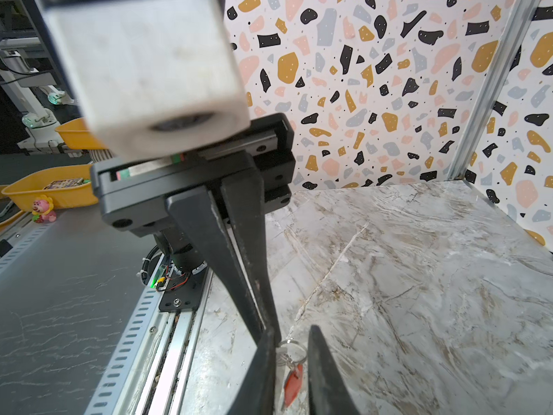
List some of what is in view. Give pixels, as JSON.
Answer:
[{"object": "red tag", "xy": [294, 381]}]

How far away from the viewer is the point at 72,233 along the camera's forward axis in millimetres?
628

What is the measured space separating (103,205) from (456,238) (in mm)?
639

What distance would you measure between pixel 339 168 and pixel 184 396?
2.094 feet

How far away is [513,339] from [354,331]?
0.249 metres

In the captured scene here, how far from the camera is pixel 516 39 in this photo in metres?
0.512

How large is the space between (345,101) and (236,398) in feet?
2.243

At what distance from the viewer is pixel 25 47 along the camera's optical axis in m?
0.636

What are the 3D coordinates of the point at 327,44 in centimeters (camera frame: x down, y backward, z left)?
(-37.7, -56.1, -12.7)

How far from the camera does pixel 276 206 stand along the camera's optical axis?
17.4 cm

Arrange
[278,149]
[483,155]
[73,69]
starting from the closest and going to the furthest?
1. [73,69]
2. [278,149]
3. [483,155]

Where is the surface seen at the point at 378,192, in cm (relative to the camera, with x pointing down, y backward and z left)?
(-4.2, -66.6, -30.2)

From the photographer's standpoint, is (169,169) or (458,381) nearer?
(169,169)

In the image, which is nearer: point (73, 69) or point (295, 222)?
point (73, 69)

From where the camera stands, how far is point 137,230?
137 millimetres

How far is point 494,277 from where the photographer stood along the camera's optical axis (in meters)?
0.427

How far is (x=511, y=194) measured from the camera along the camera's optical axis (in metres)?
0.559

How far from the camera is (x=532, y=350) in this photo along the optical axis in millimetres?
331
